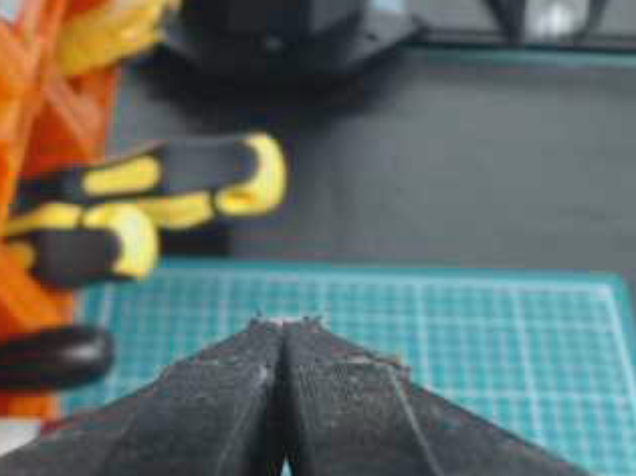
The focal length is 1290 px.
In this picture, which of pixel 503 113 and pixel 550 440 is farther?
pixel 503 113

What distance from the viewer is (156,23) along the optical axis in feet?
1.717

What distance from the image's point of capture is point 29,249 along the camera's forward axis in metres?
0.407

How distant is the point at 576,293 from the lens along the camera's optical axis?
65.9cm

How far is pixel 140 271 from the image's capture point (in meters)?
0.405

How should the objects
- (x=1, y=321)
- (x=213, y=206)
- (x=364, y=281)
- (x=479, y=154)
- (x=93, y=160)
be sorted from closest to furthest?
1. (x=1, y=321)
2. (x=213, y=206)
3. (x=93, y=160)
4. (x=364, y=281)
5. (x=479, y=154)

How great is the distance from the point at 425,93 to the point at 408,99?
13 mm

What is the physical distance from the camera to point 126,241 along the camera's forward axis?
0.401m

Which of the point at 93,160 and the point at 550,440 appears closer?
the point at 93,160

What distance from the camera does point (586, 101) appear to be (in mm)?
795

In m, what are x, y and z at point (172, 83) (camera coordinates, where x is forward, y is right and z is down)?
(0.782, -0.088, -0.093)

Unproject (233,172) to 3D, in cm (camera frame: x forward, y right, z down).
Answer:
(42.3, -2.8, -2.2)

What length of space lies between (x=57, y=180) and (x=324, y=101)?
1.202 ft

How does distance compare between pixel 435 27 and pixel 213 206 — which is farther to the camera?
pixel 435 27

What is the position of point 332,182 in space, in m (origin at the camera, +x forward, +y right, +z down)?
(0.717, 0.008, -0.031)

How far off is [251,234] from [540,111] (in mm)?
213

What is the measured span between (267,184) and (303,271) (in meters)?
0.236

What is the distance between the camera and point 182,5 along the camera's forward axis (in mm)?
804

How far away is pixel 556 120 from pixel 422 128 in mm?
83

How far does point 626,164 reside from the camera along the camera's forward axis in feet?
2.454

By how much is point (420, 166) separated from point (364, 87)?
83 millimetres

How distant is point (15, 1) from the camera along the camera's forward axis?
35.0cm

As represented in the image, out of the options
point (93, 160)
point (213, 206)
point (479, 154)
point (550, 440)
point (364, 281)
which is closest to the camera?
point (213, 206)
